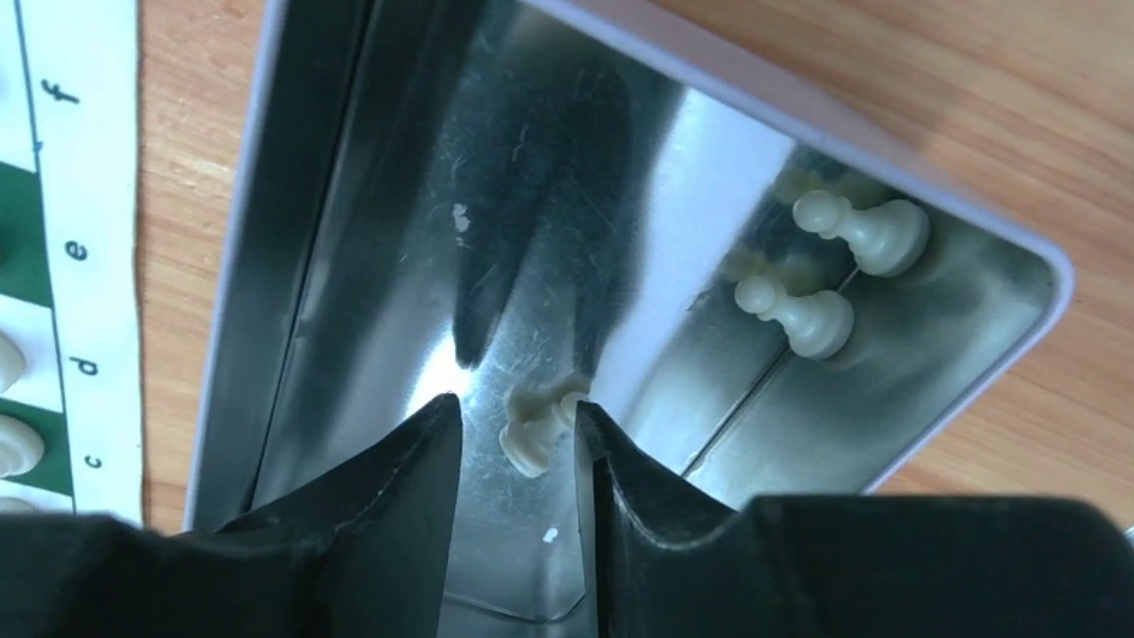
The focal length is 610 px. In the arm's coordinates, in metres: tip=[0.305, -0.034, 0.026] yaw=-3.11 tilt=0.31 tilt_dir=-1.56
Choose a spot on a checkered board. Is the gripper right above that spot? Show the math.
Checkered board: pixel (44, 152)
Going straight down, the gripper lands at: (517, 384)
Gap right in the image ≈ -0.098 m
Gap up in the image ≈ 0.061 m
Image right, in the arm's axes = (cos(yaw), sin(yaw)) = (cos(-3.11), sin(-3.11)) = (-1.000, -0.032)
Image up, in the arm's axes = (-sin(yaw), cos(yaw)) = (0.032, -1.000)
Move = gap right * image right + gap up * image up = -0.098 * (-1.000, -0.032) + 0.061 * (0.032, -1.000) = (0.100, -0.058) m
Goal = tip + move = (0.305, -0.034) + (0.100, -0.058) = (0.405, -0.092) m
Length of the move = sqrt(0.100^2 + (-0.058)^2) = 0.116 m
Lined up (within 0.02 m)? 0.116 >= 0.02, so no
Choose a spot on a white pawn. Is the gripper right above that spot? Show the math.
White pawn: pixel (884, 232)
Going straight down, the gripper lands at: (517, 384)
Gap right in the image ≈ 0.075 m
Gap up in the image ≈ 0.049 m
Image right, in the arm's axes = (cos(yaw), sin(yaw)) = (cos(-3.11), sin(-3.11)) = (-1.000, -0.032)
Image up, in the arm's axes = (-sin(yaw), cos(yaw)) = (0.032, -1.000)
Move = gap right * image right + gap up * image up = 0.075 * (-1.000, -0.032) + 0.049 * (0.032, -1.000) = (-0.073, -0.051) m
Goal = tip + move = (0.305, -0.034) + (-0.073, -0.051) = (0.232, -0.085) m
Length of the move = sqrt((-0.073)^2 + (-0.051)^2) = 0.089 m
Lined up (within 0.02 m)? 0.089 >= 0.02, so no
